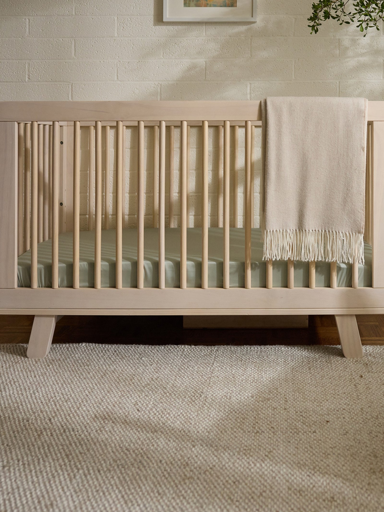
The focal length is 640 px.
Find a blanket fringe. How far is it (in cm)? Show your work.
Pixel: (313, 245)
Opposite edges: (264, 243), (363, 248)
Size in pixels = √((363 - 264)² + (248 - 243)²) = 99 px
Physical size ≈ 34.1 cm
Depth = focal length × physical size / size in pixels = 640 × 34.1 / 99 = 220.4 cm
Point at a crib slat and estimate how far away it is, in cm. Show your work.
Pixel: (140, 204)
Opposite edges: (140, 121), (140, 288)
Size in pixels = 288 - 121 = 167 px
Physical size ≈ 58.9 cm
Depth = focal length × physical size / size in pixels = 640 × 58.9 / 167 = 225.7 cm
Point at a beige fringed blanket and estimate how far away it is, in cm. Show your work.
Pixel: (314, 178)
Opposite edges: (314, 99), (314, 260)
Size in pixels = 260 - 99 = 161 px
Physical size ≈ 54.8 cm
Depth = focal length × physical size / size in pixels = 640 × 54.8 / 161 = 217.8 cm
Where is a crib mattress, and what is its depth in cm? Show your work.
Pixel: (173, 260)
Opposite edges: (20, 258), (370, 268)
Size in pixels = √((370 - 20)² + (268 - 258)²) = 350 px
Physical size ≈ 126.4 cm
Depth = focal length × physical size / size in pixels = 640 × 126.4 / 350 = 231.1 cm
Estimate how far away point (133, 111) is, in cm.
222.3
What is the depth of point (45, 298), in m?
2.296
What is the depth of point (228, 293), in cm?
228.4
